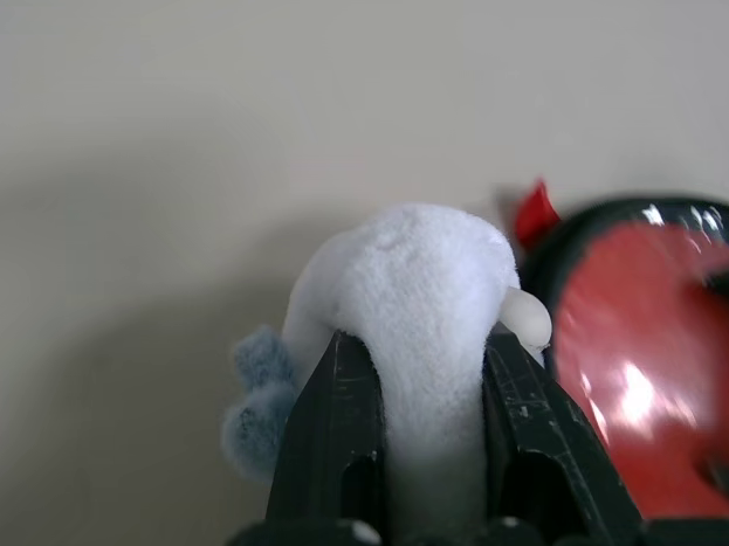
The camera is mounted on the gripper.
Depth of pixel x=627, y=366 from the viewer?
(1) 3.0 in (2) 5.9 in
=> (2) 5.9 in
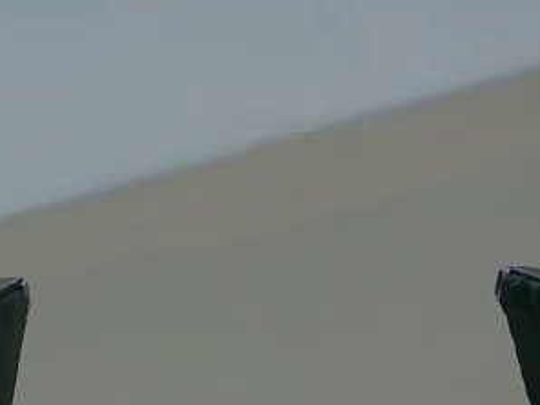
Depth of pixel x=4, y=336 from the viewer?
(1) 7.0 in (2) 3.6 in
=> (2) 3.6 in
